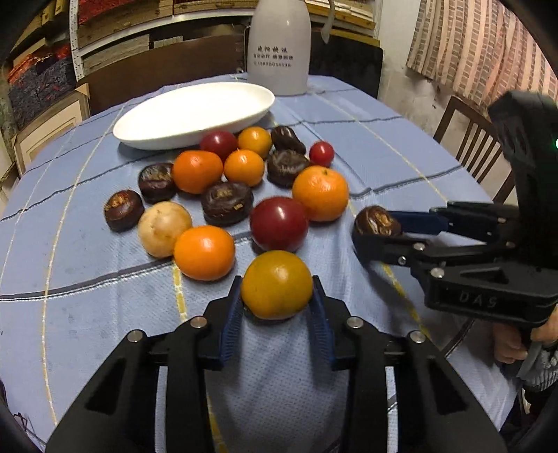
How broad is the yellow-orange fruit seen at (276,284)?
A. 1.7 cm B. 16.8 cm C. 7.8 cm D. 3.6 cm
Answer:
D. 3.6 cm
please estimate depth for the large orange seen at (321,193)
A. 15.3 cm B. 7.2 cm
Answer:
A. 15.3 cm
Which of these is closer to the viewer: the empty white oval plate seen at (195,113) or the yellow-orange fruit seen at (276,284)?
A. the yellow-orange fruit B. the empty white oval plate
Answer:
A. the yellow-orange fruit
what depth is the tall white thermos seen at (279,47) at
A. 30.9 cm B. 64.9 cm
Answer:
A. 30.9 cm
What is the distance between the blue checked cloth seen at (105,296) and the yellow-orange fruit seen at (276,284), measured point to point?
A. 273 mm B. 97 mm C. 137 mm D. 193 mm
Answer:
C. 137 mm
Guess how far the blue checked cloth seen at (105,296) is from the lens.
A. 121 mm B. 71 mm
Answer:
A. 121 mm
